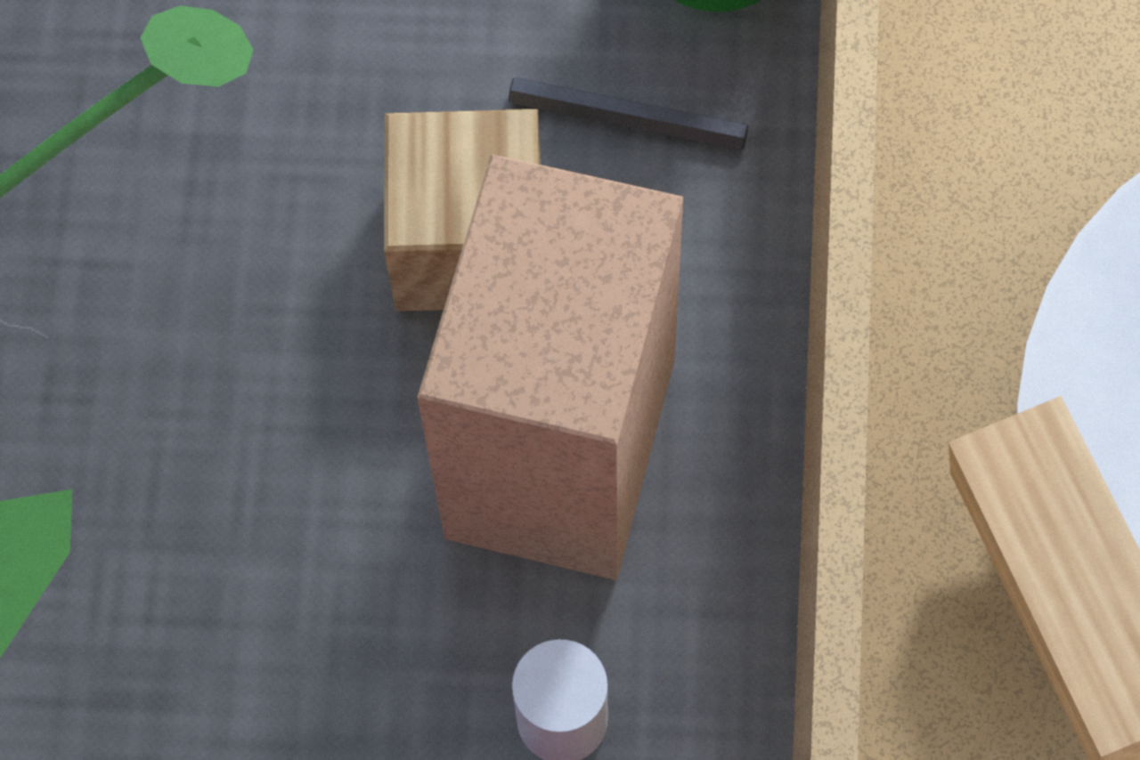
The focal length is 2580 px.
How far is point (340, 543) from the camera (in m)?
0.666
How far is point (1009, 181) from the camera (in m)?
0.699
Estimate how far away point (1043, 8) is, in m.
0.719
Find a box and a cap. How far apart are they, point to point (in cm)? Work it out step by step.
Box: pixel (553, 364), depth ~ 57.7 cm
Cap: pixel (560, 700), depth ~ 61.7 cm
Offset across the image ~ 8.0 cm
Depth offset = 61.7 - 57.7 = 4.0 cm
Straight-line distance = sqrt(offset across the image**2 + depth offset**2) = sqrt(8.0**2 + 4.0**2) = 8.9 cm
